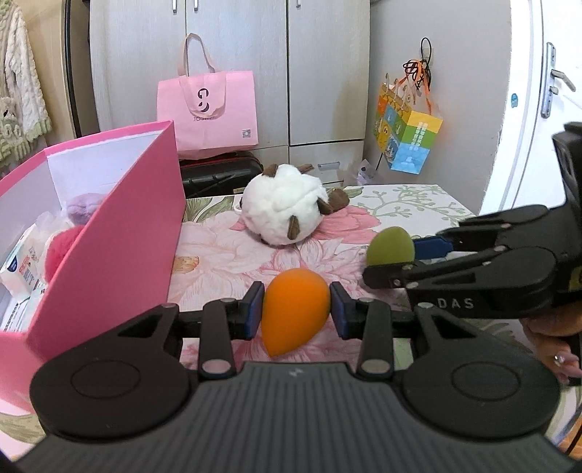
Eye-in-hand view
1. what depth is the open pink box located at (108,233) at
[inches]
4.3 inches
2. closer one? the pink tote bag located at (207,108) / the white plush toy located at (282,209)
The white plush toy
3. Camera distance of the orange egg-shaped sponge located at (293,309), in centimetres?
13.4 centimetres
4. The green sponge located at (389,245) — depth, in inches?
7.7 inches
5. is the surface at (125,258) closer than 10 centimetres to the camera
No
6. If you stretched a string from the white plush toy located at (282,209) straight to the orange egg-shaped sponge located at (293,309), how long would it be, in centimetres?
11.4 centimetres
